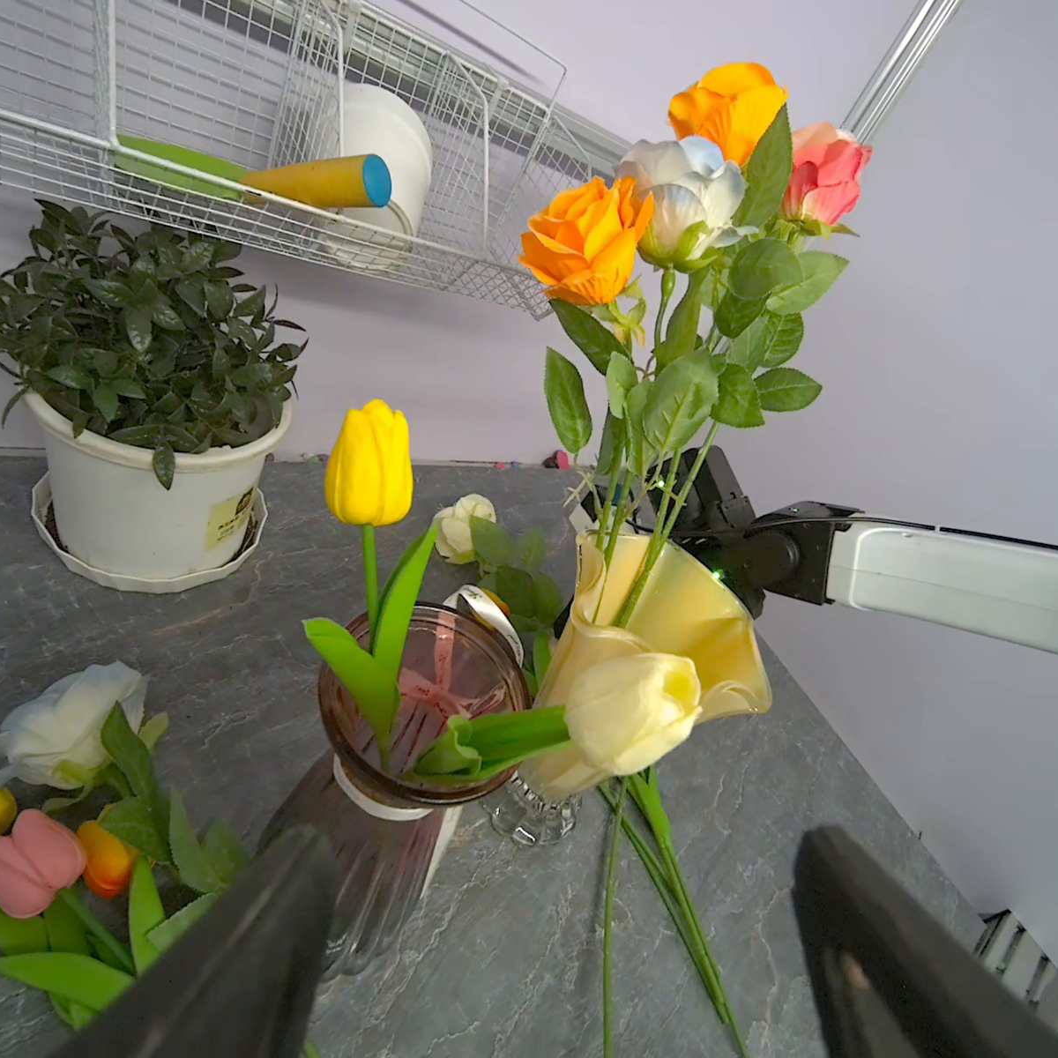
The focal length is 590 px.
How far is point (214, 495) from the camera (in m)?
0.43
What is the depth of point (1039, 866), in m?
0.64
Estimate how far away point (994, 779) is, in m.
0.66
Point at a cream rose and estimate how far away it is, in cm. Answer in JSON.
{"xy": [464, 527], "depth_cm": 63.8}
